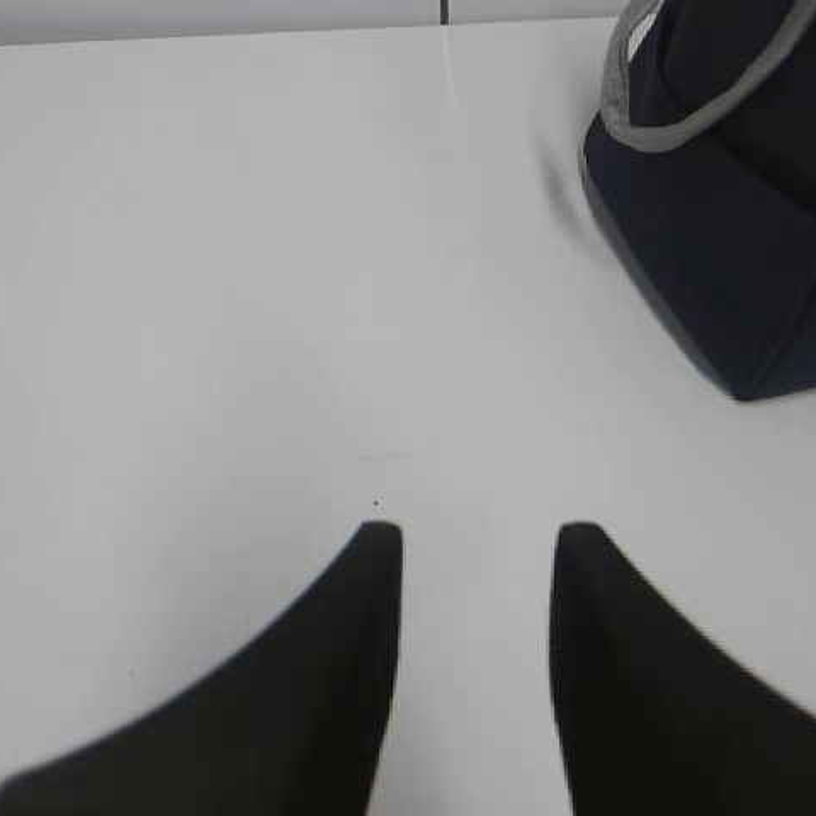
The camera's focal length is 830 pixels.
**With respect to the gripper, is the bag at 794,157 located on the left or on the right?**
For the bag at 794,157, it's right.

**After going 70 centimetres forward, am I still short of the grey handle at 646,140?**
No

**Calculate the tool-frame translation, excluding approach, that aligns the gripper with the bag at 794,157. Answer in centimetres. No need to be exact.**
Go 14 centimetres to the right and 3 centimetres up.

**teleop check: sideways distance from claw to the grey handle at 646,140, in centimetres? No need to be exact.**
Best guess: 9 centimetres to the right.

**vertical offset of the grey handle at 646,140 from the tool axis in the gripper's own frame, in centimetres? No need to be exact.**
Move 3 centimetres up.

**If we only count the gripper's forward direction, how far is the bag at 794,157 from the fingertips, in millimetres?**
Roughly 281 millimetres.

